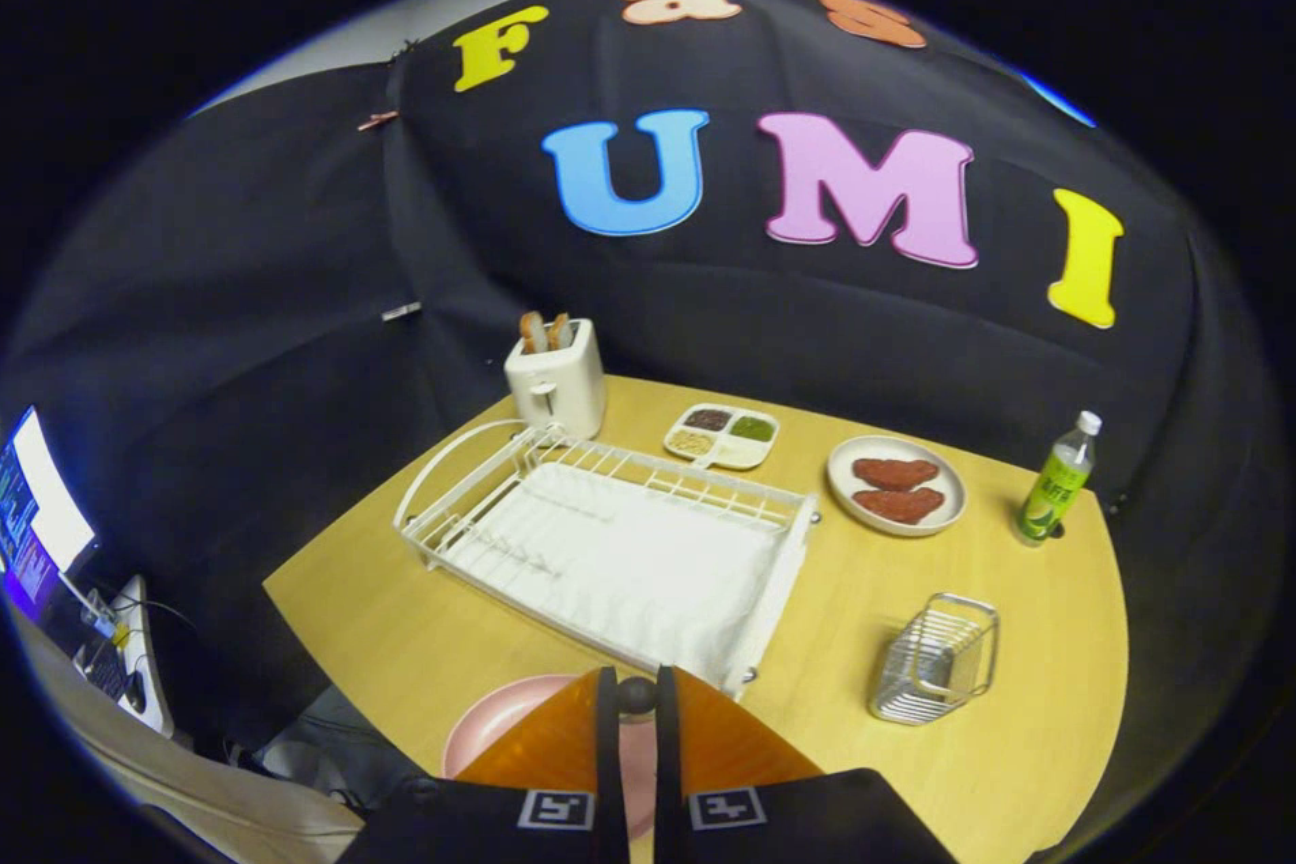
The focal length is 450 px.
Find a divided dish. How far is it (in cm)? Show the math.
Pixel: (722, 437)
Edge pixels: (667, 431), (774, 442)
Span in pixels = √((774 − 667)² + (442 − 431)²) = 108 px
Actual span ≈ 16.1 cm
Depth = focal length × actual span / span in pixels = 450 × 16.1 / 108 = 67.1 cm
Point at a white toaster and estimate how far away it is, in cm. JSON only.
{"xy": [556, 376], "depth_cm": 57.3}
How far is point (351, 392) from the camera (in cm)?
82.9
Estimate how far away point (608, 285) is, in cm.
76.1
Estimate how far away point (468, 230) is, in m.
0.762
